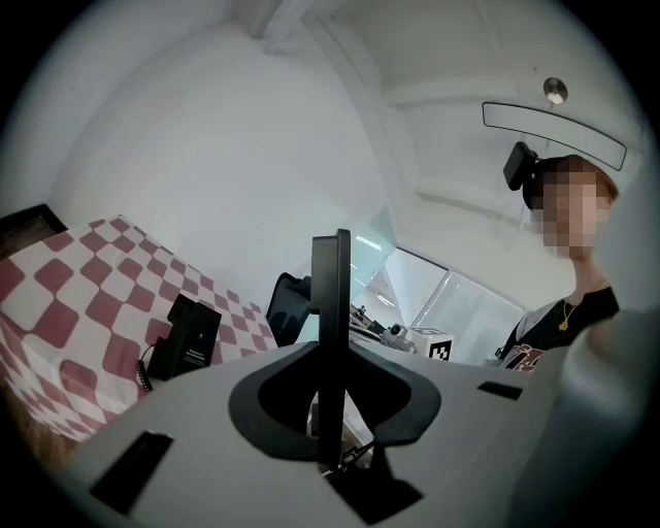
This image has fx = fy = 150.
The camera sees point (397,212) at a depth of 220.6 centimeters.
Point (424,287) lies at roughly 209.6 centimeters from the camera.
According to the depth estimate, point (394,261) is 248.1 centimeters from the camera.
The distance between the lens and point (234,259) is 113.7 centimeters.
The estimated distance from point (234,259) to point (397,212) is 223.2 centimeters.
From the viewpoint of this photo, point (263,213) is 113.1 centimeters away.
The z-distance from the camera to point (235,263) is 115.5 centimeters.
